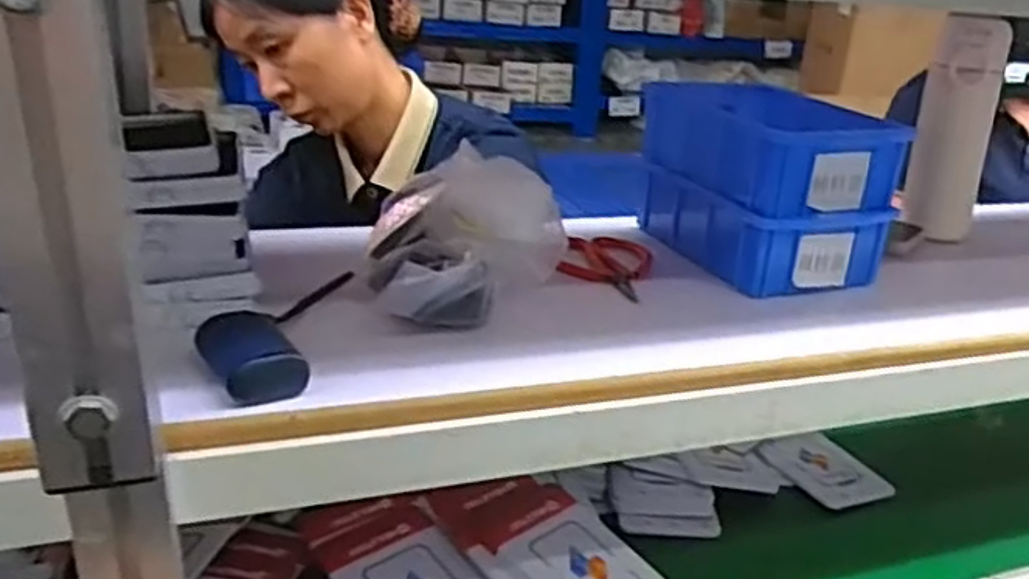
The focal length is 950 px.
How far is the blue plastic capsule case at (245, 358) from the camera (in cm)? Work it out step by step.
Edge pixels: (217, 314), (285, 401)
True size: about 5.9 cm
Size in the image = sqrt((285 - 217)^2 + (401 - 314)^2) = 110 px
Distance from the camera = focal length * true size / size in the image = 950 * 5.9 / 110 = 51.0 cm
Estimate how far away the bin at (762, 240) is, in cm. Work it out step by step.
Edge pixels: (640, 219), (881, 262)
True size: about 20.0 cm
Size in the image = sqrt((881 - 640)^2 + (262 - 219)^2) = 245 px
Distance from the camera = focal length * true size / size in the image = 950 * 20.0 / 245 = 77.6 cm
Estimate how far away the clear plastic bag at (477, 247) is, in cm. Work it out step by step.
Edge pixels: (376, 302), (548, 183)
True size: about 13.2 cm
Size in the image = sqrt((548 - 376)^2 + (302 - 183)^2) = 209 px
Distance from the camera = focal length * true size / size in the image = 950 * 13.2 / 209 = 60.0 cm
